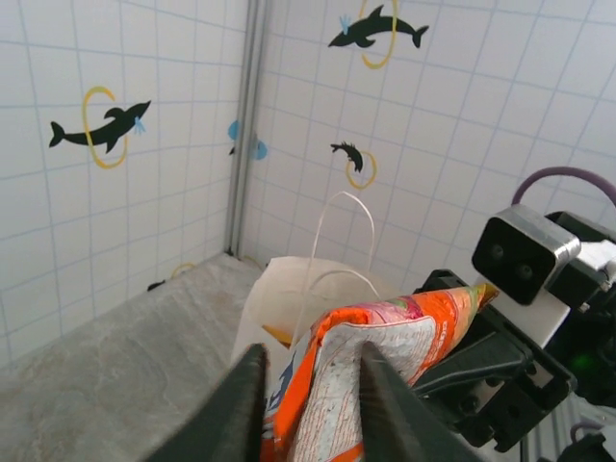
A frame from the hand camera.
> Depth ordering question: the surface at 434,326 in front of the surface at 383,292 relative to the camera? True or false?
true
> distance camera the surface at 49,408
around 50.9 cm
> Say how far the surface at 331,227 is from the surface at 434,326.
around 73.5 cm
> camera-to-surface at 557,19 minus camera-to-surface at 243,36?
around -20.4 cm
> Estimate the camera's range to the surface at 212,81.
around 75.2 cm
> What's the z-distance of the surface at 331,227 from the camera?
around 86.9 cm
